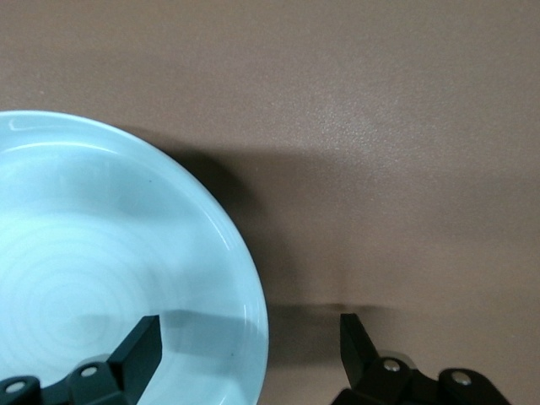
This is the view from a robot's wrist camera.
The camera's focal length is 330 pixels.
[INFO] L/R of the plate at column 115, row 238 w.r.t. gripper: left
